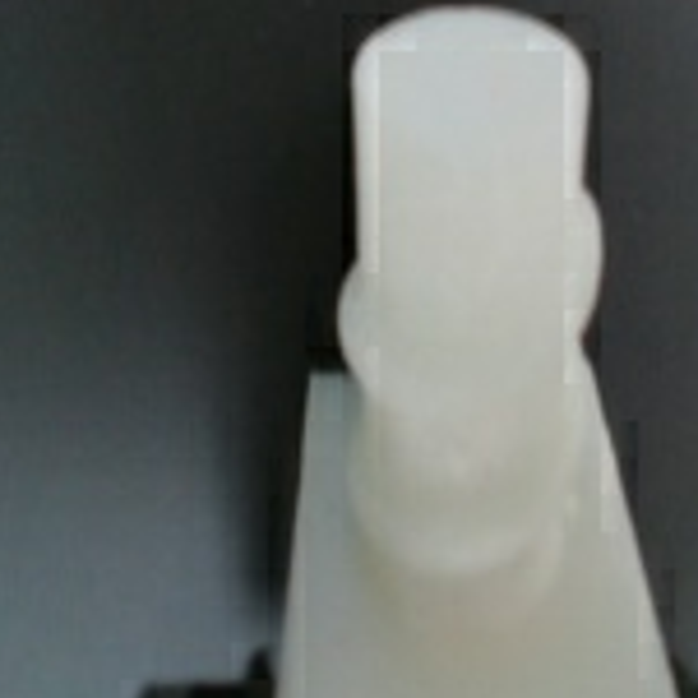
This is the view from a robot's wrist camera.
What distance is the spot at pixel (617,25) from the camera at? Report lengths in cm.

8.9

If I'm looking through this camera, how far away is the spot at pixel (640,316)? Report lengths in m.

0.094

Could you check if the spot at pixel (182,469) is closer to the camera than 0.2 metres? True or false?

true

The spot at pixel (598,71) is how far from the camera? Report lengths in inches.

3.6

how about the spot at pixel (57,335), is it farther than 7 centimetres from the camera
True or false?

true

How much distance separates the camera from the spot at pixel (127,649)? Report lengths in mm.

107

